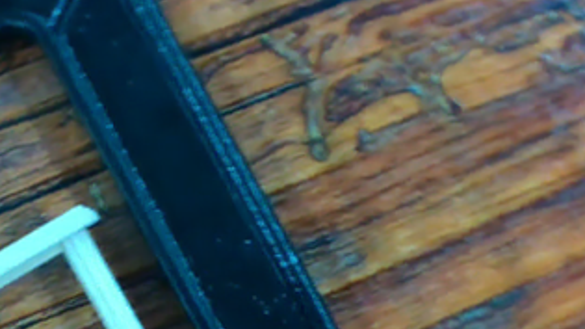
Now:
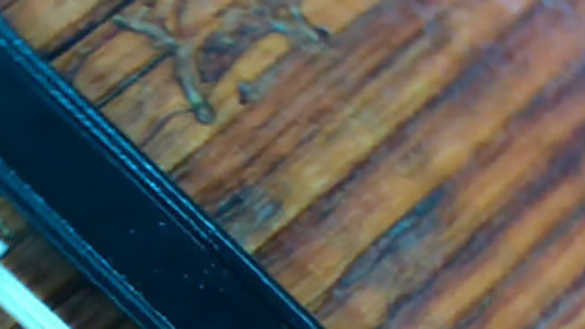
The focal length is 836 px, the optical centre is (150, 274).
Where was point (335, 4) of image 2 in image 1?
[474, 82]
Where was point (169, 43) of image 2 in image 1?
[306, 74]
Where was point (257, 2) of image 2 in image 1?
[400, 59]
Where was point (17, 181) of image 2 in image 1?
[127, 161]
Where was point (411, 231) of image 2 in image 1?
[482, 321]
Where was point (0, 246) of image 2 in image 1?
[93, 216]
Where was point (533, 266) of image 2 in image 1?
out of view
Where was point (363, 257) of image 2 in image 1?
out of view
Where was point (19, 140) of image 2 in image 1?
[140, 123]
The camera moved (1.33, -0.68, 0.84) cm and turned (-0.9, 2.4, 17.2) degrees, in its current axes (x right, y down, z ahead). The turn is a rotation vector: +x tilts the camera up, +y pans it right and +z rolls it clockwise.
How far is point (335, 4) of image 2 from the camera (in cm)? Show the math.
In image 1: (474, 82)
Lens distortion: small
With the camera's turn undone = (474, 82) rotated by (0.9, -2.4, -17.2) degrees = (364, -10)
Parallax in x = 364 - 335 = 29 px
Pixels from centre = 364 - 150 = 214 px
Depth = (focal length * move right - pixels from centre * move ahead) / parallax = (836 * 1.33 - 214 * 0.84) / 29 = (1111.88 - 179.76) / 29 = 932.12 / 29 = 32.1 cm
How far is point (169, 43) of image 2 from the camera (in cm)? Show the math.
In image 1: (306, 74)
Lens distortion: small
With the camera's turn undone = (306, 74) rotated by (0.9, -2.4, -17.2) degrees = (203, 29)
Parallax in x = 203 - 169 = 34 px
Pixels from centre = 203 - 150 = 53 px
Depth = (focal length * move right - pixels from centre * move ahead) / parallax = (836 * 1.33 - 53 * 0.84) / 34 = (1111.88 - 44.52) / 34 = 1067.36 / 34 = 31.4 cm
